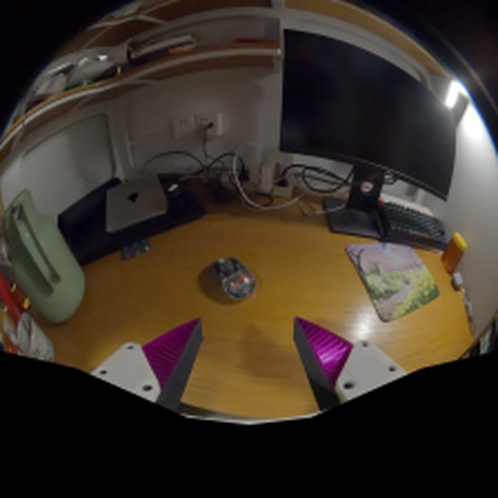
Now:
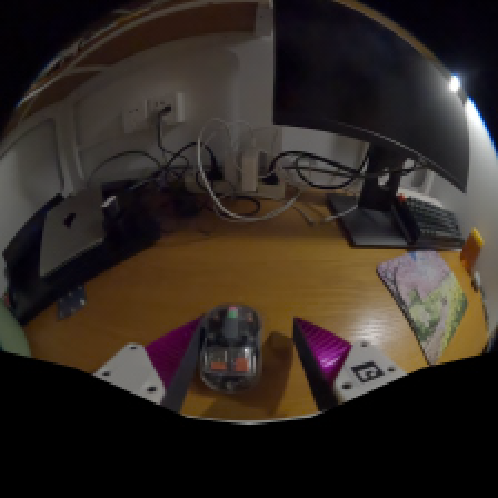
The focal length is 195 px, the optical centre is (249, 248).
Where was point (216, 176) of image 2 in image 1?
[244, 178]
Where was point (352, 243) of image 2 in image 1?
[331, 229]
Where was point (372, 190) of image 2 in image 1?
[356, 194]
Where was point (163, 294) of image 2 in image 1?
[206, 245]
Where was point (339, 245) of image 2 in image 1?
[321, 230]
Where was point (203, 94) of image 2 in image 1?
[237, 115]
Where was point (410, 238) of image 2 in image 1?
[383, 233]
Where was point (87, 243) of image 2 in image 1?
[154, 212]
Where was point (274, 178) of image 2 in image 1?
[285, 182]
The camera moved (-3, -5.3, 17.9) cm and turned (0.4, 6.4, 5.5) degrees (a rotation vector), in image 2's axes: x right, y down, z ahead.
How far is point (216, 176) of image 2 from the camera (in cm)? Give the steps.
Match in image 1: (244, 178)
Lens distortion: small
Corrected for the turn = (244, 178) rotated by (-0.4, -6.4, -5.5) degrees = (215, 181)
Shift in y = 181 - 176 = 5 px, too small to triangulate
Depth by eye: about 40.8 cm
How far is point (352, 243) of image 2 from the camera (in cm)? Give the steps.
Match in image 1: (331, 229)
Lens distortion: too large to triangulate
Depth by eye: about 31.7 cm
